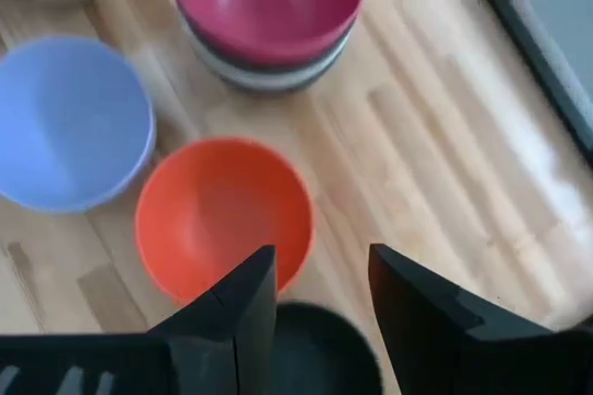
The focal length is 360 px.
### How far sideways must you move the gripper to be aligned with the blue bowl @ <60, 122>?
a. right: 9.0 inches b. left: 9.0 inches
b.

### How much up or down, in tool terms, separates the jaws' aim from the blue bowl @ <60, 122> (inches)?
Up: 0.3 inches.

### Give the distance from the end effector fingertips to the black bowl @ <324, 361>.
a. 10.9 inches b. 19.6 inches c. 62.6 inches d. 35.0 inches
a.

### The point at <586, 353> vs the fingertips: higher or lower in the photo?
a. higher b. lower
b.

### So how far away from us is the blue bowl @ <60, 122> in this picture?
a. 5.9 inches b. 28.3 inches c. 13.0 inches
c.

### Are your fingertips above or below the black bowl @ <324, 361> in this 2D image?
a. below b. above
b.

